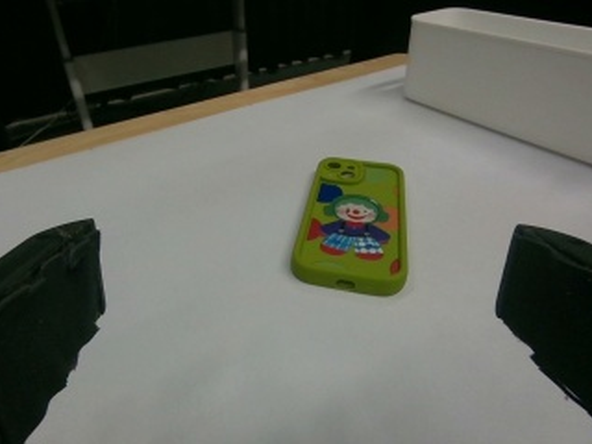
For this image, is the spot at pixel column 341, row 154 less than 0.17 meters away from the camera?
No
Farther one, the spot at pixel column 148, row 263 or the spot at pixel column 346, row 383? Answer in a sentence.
The farther one is the spot at pixel column 148, row 263.
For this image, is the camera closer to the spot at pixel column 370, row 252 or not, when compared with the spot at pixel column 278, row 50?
Yes
